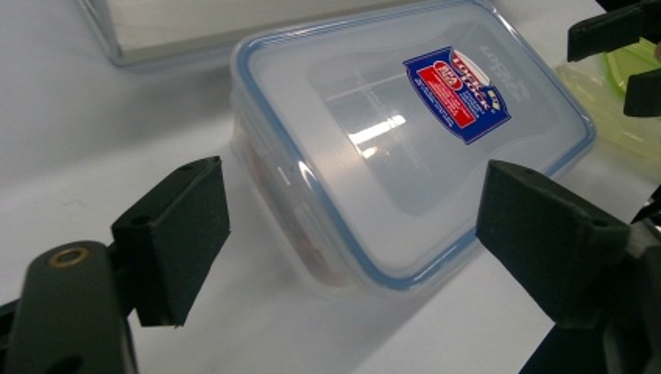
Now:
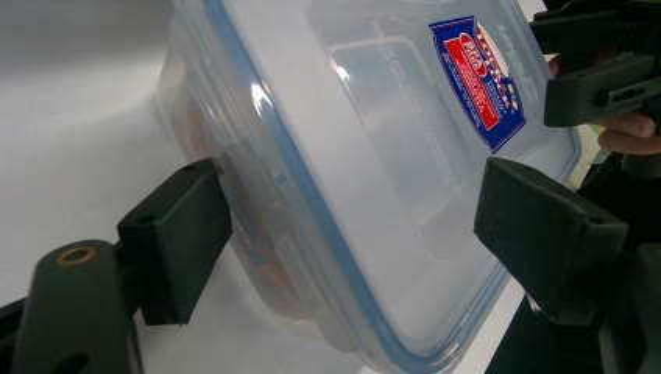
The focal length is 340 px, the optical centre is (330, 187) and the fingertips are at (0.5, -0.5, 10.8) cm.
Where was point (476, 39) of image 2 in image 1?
[451, 63]
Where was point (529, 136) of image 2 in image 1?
[516, 128]
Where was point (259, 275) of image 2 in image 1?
[302, 250]
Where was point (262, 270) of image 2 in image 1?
[303, 245]
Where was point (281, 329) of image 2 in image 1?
[328, 296]
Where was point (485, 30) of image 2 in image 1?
[463, 54]
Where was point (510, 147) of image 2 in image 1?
[489, 138]
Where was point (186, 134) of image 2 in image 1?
[250, 162]
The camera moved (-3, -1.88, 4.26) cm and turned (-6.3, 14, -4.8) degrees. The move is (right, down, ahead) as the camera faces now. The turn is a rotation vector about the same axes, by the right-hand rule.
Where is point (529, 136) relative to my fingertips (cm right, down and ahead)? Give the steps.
Match in image 1: (516, 128)
Lens distortion: small
Without the rotation = (516, 128) rotated by (6.3, -14, 4.8) degrees = (427, 108)
Parallax in x = 427 - 529 = -102 px
Pixels from centre = 427 - 330 = 97 px
Depth = (focal length × move right - pixels from centre × move ahead) / parallax = (340 × (-3) - 97 × 4.26) / (-102) = (-1020 - 413.22) / (-102) = -1433.22 / (-102) = 14.1 cm
Right of the camera = (x - centre x) × depth / focal length = (529 - 330) × 14.1 / 340 = 8.3 cm
Down from the camera = (y - centre y) × depth / focal length = (136 - 187) × 14.1 / 340 = -2.1 cm
Offset = (right, down, depth) - fingertips = (8.3, -2.1, 14.1) - (0.5, -0.5, 10.8) = (7.8, -1.6, 3.3) cm
Is that point where the fingertips would close? no
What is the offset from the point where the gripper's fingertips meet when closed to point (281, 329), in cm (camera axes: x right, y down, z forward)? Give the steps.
Match in image 1: (328, 296)
Lens distortion: small
Without the rotation = (328, 296) rotated by (6.3, -14, 4.8) degrees = (237, 255)
Parallax in y = 255 - 329 = -74 px
Pixels from centre = 255 - 187 = 68 px
Depth = (focal length × move down - pixels from centre × move ahead) / parallax = (340 × (-1.88) - 68 × 4.26) / (-74) = (-639.2 - 289.68) / (-74) = -928.88 / (-74) = 12.6 cm
Right of the camera = (x - centre x) × depth / focal length = (281 - 330) × 12.6 / 340 = -1.8 cm
Down from the camera = (y - centre y) × depth / focal length = (329 - 187) × 12.6 / 340 = 5.3 cm
Offset = (right, down, depth) - fingertips = (-1.8, 5.3, 12.6) - (0.5, -0.5, 10.8) = (-2.3, 5.8, 1.8) cm
Is that point where the fingertips would close? no
